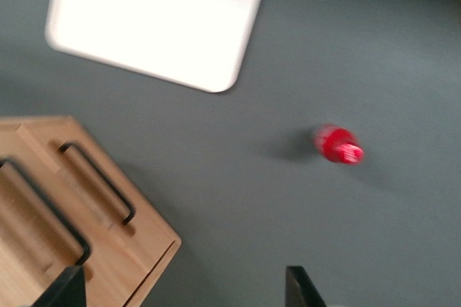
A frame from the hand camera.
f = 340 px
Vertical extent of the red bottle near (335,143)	16.2 centimeters
